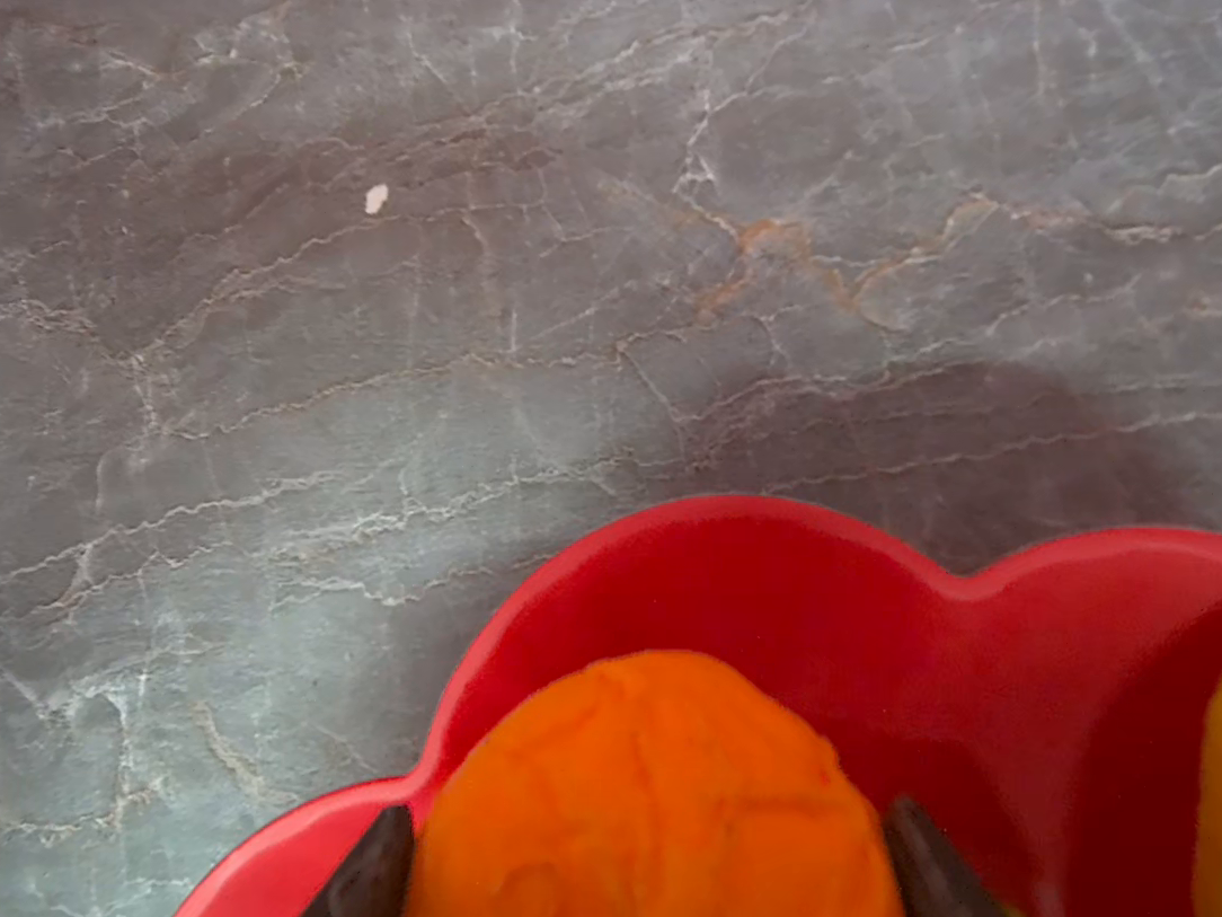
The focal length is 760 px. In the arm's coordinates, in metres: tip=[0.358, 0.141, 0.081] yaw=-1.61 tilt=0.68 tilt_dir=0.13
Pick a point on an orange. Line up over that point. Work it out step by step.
Orange: at (644, 889)
Going straight down, the gripper lands at: (626, 856)
Error right in the image ≈ 0.005 m
Error up in the image ≈ 0.003 m
Image right, in the arm's axes = (cos(yaw), sin(yaw)) = (cos(-1.61), sin(-1.61)) = (-0.039, -0.999)
Image up, in the arm's axes = (-sin(yaw), cos(yaw)) = (0.999, -0.039)
Move = error right · image right + error up · image up = 0.005 · (-0.039, -0.999) + 0.003 · (0.999, -0.039) = (0.003, -0.005) m
Target = tip + move = (0.358, 0.141) + (0.003, -0.005) = (0.361, 0.136) m
Distance to move = √(0.003² + (-0.005)²) = 0.006 m
Lined up to begin with (within 0.02 m)? 0.006 < 0.02, so yes
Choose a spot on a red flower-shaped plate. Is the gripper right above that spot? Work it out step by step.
Red flower-shaped plate: at (736, 560)
Going straight down, the gripper lands at: (626, 856)
Error right in the image ≈ 0.015 m
Error up in the image ≈ 0.035 m
Image right, in the arm's axes = (cos(yaw), sin(yaw)) = (cos(-1.61), sin(-1.61)) = (-0.039, -0.999)
Image up, in the arm's axes = (-sin(yaw), cos(yaw)) = (0.999, -0.039)
Move = error right · image right + error up · image up = 0.015 · (-0.039, -0.999) + 0.035 · (0.999, -0.039) = (0.034, -0.016) m
Target = tip + move = (0.358, 0.141) + (0.034, -0.016) = (0.392, 0.125) m
Distance to move = √(0.034² + (-0.016)²) = 0.038 m
Lined up (within 0.02 m)? 0.038 ≥ 0.02, so no
